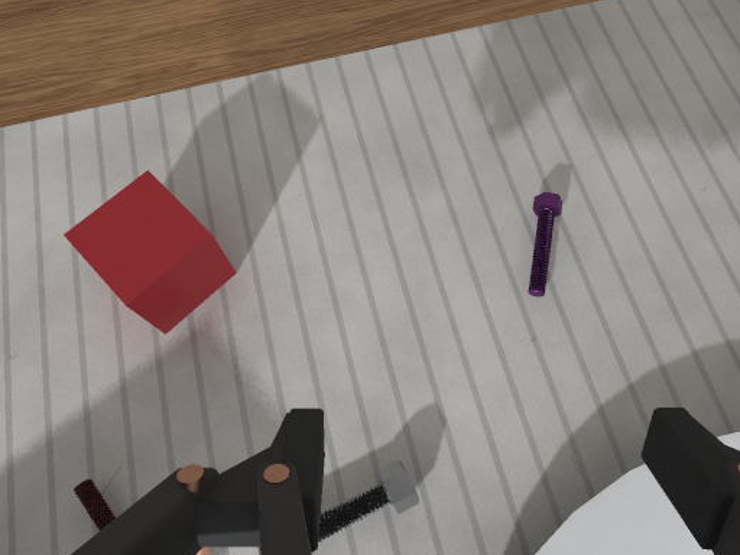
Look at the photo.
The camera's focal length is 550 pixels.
If I wanted my jaws lined up with the bolt located at 369,502, how far would I slide sideways? In cm, please. Use signs: + is right.
Answer: -2.5
If I wanted my jaws lined up with the bolt located at 544,239, how far would I slide sideways? In cm, please. Use signs: + is right.
Answer: 4.0
If I wanted my jaws lined up with the cube, how far would I slide sideways? In cm, please. Count right as positive.
Answer: -9.2
If I wanted my jaws lined up with pixel 214,301, how far would I slide sideways? In cm, please. Count right as positive.
Answer: -8.1
how far r the fingers from pixel 477,532
In cm, please.
Answer: 7.2
vertical offset, wrist-cam image, gripper line to the bolt located at 544,239
In cm, please. Positive means down.
Answer: -1.0
